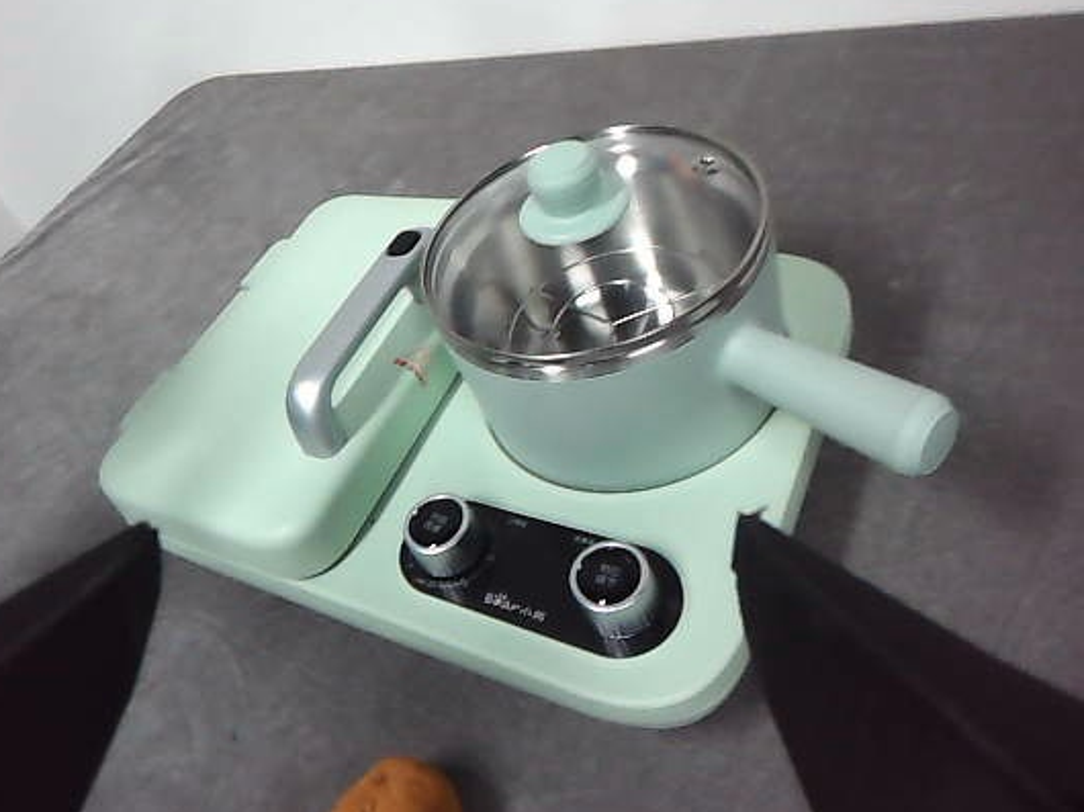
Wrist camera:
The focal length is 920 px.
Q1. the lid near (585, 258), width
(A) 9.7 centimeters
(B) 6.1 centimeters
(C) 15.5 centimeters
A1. A

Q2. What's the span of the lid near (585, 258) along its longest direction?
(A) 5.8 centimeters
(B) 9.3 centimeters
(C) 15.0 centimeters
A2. C

